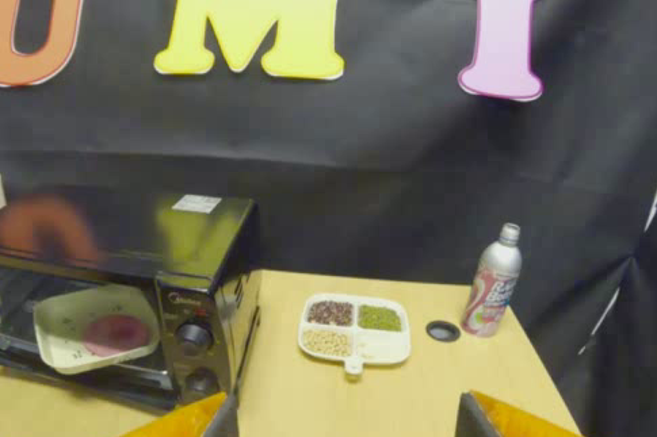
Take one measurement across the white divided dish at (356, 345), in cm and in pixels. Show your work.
Actual size ~ 15.9 cm
Edges: (298, 329), (409, 342)
Size in the image = sqrt((409 - 298)**2 + (342 - 329)**2) = 112 px
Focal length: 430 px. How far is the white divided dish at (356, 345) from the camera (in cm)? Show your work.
Depth = focal length * actual size / size in the image = 430 * 15.9 / 112 = 61.0 cm
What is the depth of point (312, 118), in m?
0.73
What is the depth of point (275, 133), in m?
0.74
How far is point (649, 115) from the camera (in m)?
0.68
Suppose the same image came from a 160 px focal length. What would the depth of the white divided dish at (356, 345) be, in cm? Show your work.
Depth = focal length * actual size / size in the image = 160 * 15.9 / 112 = 22.7 cm
